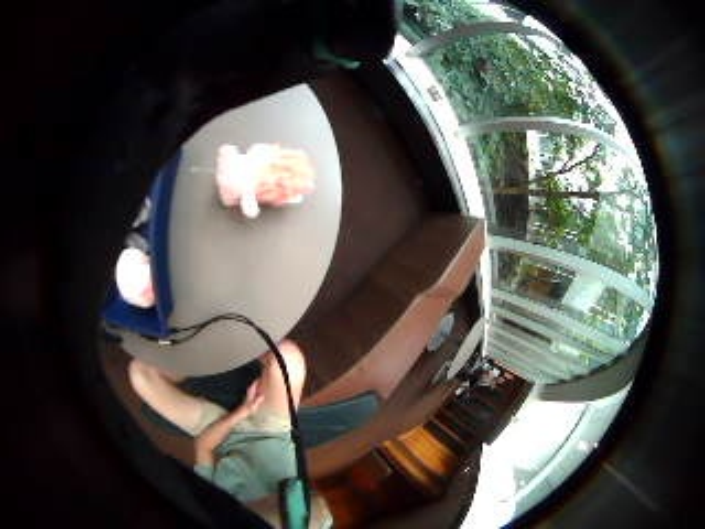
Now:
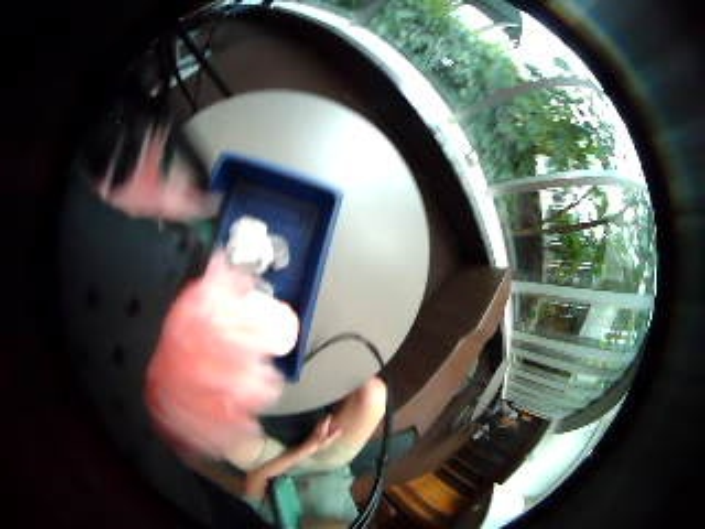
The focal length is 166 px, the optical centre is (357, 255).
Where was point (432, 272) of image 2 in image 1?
[391, 219]
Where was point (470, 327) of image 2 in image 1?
[430, 282]
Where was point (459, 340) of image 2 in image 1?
[415, 297]
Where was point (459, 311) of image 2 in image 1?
[418, 264]
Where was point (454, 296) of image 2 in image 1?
[416, 246]
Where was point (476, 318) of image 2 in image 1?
[438, 272]
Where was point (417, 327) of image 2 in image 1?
[370, 279]
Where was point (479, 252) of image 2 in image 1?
[447, 197]
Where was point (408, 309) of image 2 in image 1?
[312, 257]
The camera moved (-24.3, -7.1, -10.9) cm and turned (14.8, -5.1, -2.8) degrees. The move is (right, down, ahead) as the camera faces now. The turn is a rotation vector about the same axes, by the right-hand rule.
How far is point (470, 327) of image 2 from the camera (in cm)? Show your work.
Same point in image 1: (430, 282)
Lens distortion: too large to triangulate
Depth by eye ≈ 79.5 cm
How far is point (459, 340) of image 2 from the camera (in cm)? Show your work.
Same point in image 1: (415, 297)
Lens distortion: too large to triangulate
Depth by eye ≈ 77.2 cm
